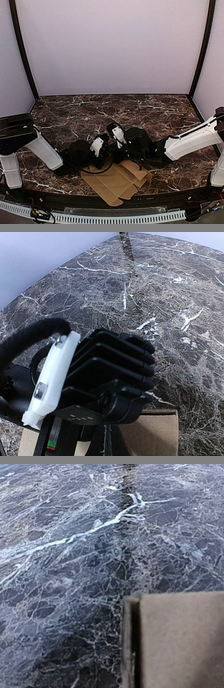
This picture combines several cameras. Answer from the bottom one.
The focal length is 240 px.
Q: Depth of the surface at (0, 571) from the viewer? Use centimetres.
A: around 18.3 cm
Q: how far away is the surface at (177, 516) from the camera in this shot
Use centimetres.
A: around 23.4 cm
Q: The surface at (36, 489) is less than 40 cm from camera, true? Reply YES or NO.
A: YES
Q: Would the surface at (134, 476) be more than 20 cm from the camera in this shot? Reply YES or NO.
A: YES
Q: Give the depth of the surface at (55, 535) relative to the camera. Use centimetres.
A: around 21.2 cm
